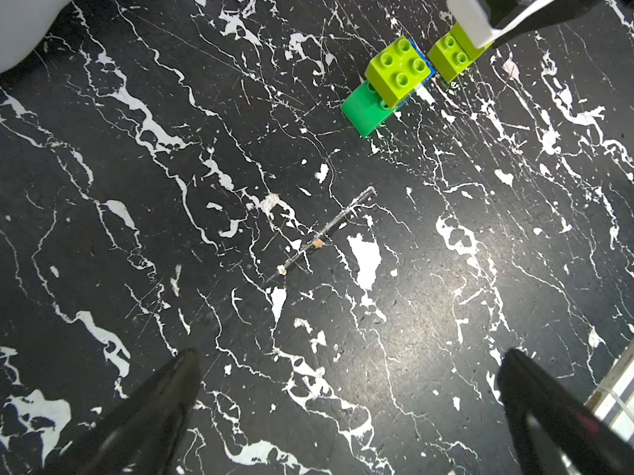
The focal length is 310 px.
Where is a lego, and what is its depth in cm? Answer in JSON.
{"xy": [367, 110], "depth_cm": 24.2}
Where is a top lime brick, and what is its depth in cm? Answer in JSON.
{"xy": [397, 70], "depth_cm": 20.9}
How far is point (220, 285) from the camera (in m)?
0.230
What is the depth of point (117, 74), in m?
0.233
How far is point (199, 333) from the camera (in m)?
0.224
